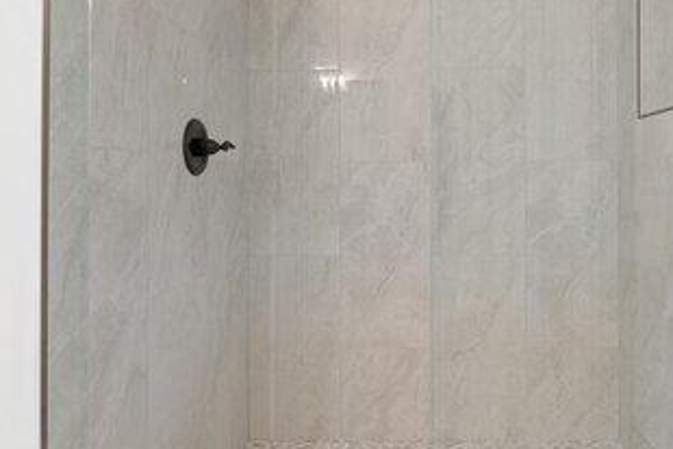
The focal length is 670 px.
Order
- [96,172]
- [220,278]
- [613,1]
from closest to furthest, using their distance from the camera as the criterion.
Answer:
1. [613,1]
2. [96,172]
3. [220,278]

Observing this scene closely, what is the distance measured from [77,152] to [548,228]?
87cm

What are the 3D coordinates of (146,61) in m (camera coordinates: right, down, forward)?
(-0.44, -0.39, 1.63)

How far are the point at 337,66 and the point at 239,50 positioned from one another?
1.17 ft

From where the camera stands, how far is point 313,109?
252 centimetres

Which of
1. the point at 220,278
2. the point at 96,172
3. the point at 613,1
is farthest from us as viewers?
the point at 220,278

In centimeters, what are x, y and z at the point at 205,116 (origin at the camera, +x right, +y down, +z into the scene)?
(-39, -33, 209)

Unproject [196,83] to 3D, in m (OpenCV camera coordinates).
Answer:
(-0.40, -0.42, 2.00)

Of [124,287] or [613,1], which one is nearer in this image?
[613,1]

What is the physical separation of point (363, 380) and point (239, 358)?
0.45m

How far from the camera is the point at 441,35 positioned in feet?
4.04

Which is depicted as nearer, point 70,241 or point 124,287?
point 70,241

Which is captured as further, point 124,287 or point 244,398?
point 244,398

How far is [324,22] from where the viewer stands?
2507 mm

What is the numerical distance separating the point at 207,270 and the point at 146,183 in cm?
53

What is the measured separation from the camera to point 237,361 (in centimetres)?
246

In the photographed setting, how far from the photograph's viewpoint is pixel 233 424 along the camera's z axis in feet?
7.85

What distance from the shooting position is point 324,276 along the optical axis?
2.56 m

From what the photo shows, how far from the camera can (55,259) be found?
49.2 inches

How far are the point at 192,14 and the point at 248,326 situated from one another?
3.83ft

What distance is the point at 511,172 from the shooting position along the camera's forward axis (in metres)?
1.19

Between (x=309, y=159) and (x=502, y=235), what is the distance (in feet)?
4.67

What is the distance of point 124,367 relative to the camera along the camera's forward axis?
1545 mm
